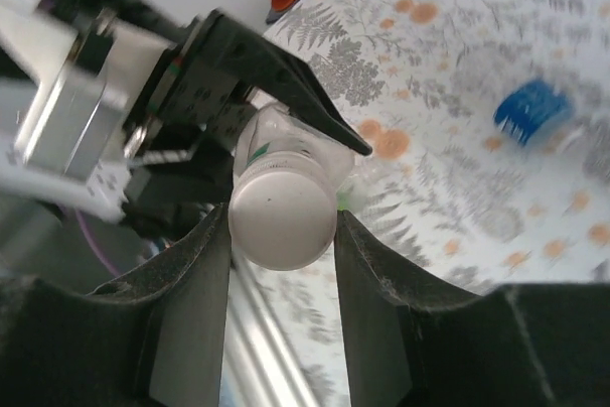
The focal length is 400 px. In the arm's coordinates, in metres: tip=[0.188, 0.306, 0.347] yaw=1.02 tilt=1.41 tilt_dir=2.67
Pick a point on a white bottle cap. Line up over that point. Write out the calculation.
White bottle cap: at (281, 220)
Where the gripper would land: (285, 215)
Offset right in the picture ≈ 0.003 m
Offset up in the picture ≈ -0.006 m
Picture right, in the arm's axes = (cos(yaw), sin(yaw)) = (cos(1.02), sin(1.02)) = (0.523, 0.852)
Picture up, in the arm's axes = (-sin(yaw), cos(yaw)) = (-0.852, 0.523)
Move = offset right · picture right + offset up · picture up = 0.003 · (0.523, 0.852) + (-0.006) · (-0.852, 0.523) = (0.007, -0.001) m
New position = tip + move = (0.188, 0.306) + (0.007, -0.001) = (0.195, 0.305) m
Length of the move = √(0.007² + (-0.001)²) = 0.007 m
Lined up already (within 0.02 m)? 0.007 < 0.02, so yes
